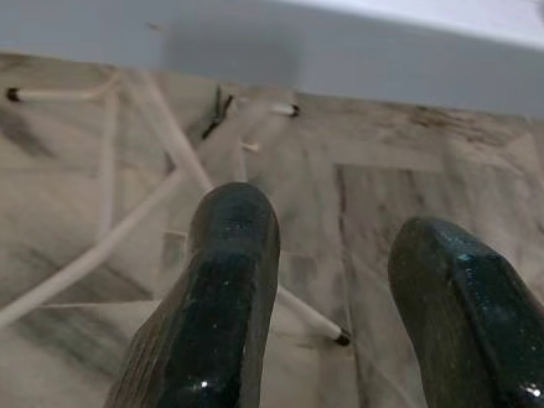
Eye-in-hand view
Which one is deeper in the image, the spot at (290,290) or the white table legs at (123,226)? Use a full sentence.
Between the white table legs at (123,226) and the spot at (290,290), the object deeper in the scene is the spot at (290,290).

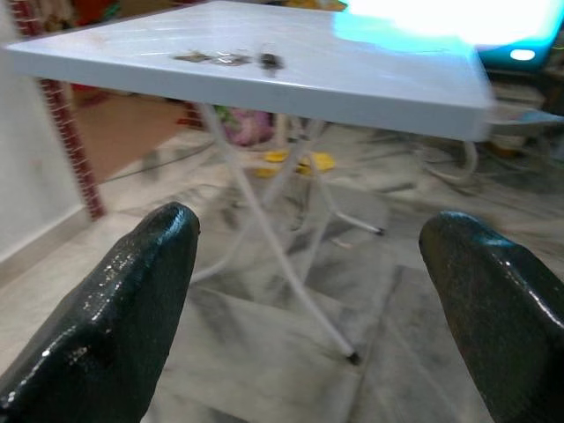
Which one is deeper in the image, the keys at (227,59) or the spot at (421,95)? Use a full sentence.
Between the spot at (421,95) and the keys at (227,59), the object deeper in the scene is the keys at (227,59).

